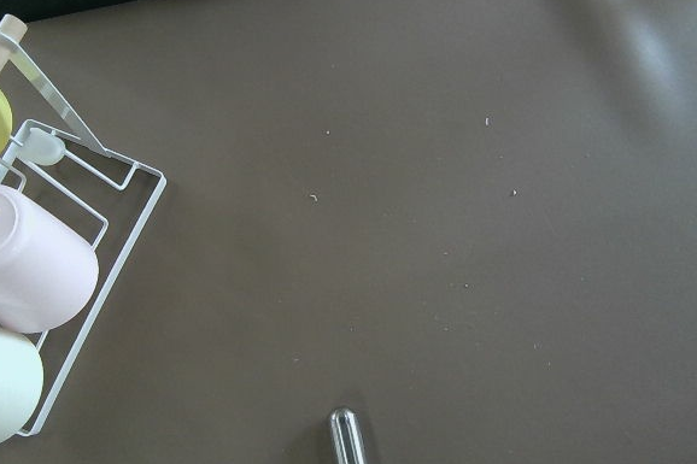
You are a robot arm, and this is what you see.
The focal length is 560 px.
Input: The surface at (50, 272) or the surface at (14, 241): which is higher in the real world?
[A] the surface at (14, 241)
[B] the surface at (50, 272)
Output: A
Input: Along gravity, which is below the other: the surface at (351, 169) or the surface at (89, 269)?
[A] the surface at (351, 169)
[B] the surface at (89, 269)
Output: A
